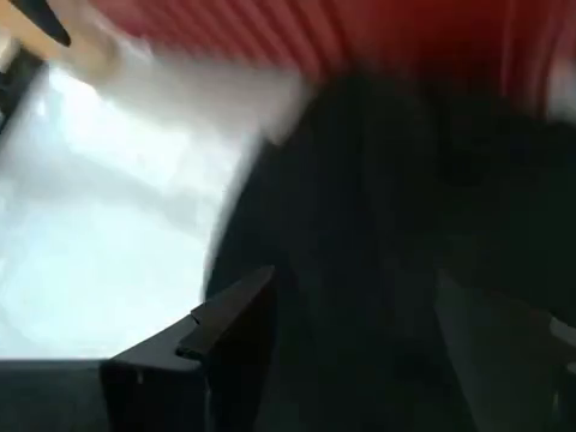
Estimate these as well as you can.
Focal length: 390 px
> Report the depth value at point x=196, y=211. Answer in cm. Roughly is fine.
Looks like 46 cm.
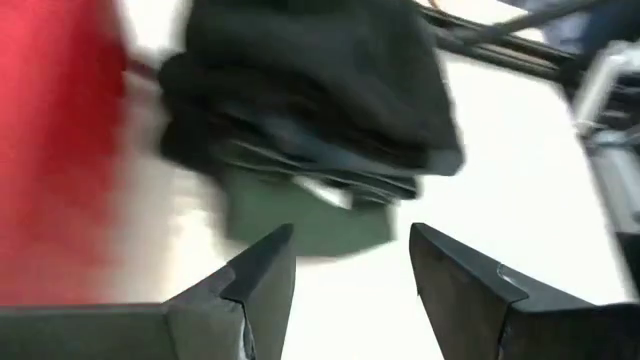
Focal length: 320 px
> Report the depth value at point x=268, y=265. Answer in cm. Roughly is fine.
Looks like 7 cm.
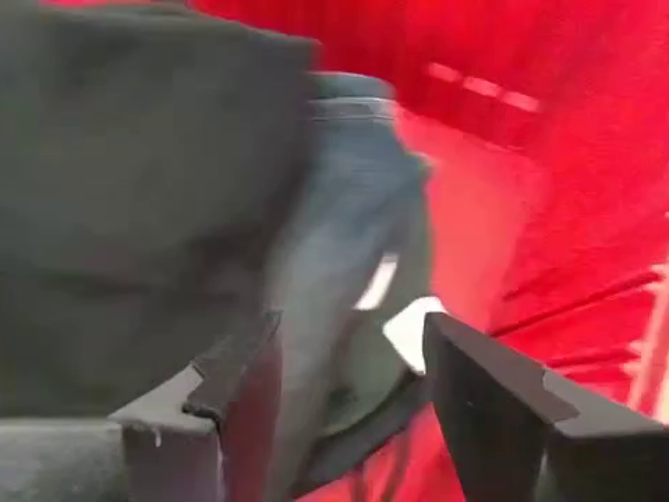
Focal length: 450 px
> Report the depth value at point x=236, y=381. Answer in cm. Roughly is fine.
Looks like 7 cm.
